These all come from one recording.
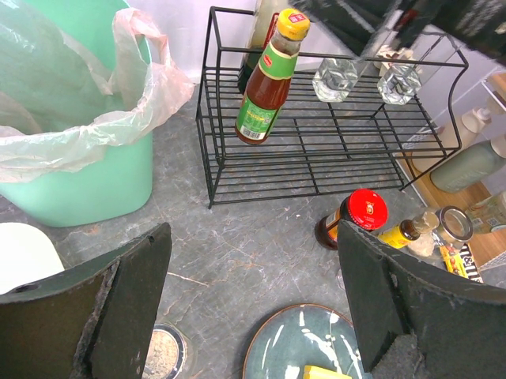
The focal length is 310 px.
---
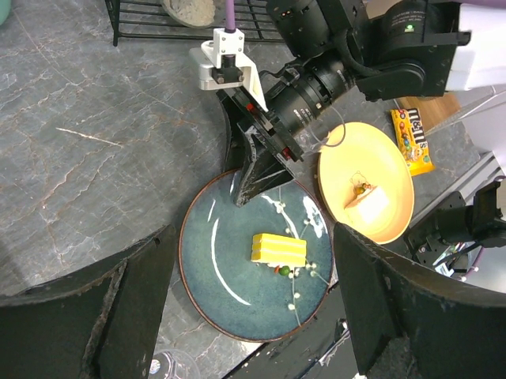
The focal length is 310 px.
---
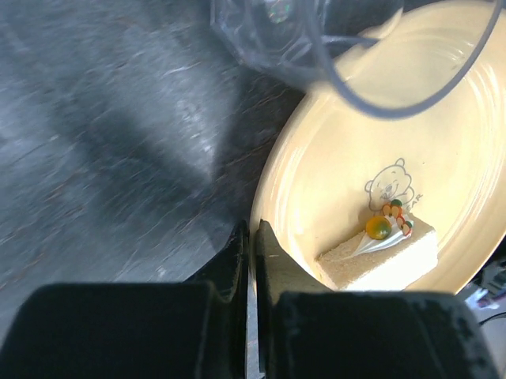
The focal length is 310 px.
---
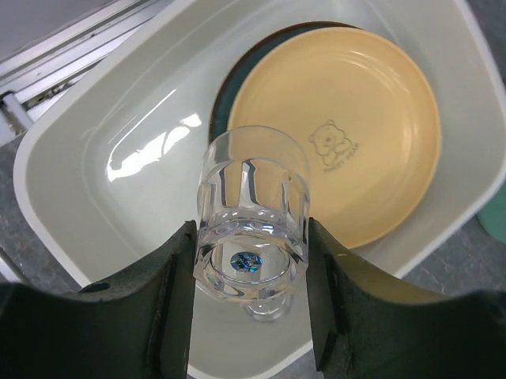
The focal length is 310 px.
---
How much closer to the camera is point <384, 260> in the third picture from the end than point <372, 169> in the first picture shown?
23.4 inches
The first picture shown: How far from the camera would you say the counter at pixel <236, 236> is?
~21.4 inches
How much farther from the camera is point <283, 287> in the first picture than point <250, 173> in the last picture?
15.4 inches
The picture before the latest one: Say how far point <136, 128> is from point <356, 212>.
~4.9 inches
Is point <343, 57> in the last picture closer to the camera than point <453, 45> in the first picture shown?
yes
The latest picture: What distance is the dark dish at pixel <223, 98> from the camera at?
~10.5 inches
